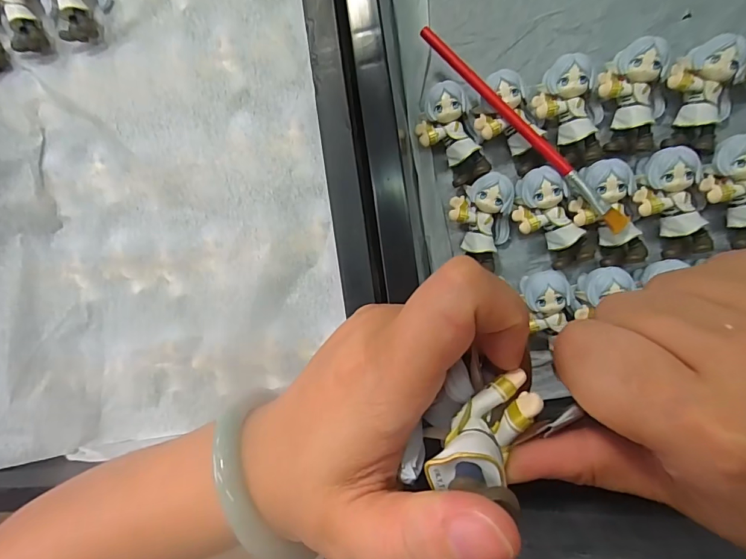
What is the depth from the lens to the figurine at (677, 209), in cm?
25.0
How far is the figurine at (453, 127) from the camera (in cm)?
26.7
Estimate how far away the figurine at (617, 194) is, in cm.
25.5
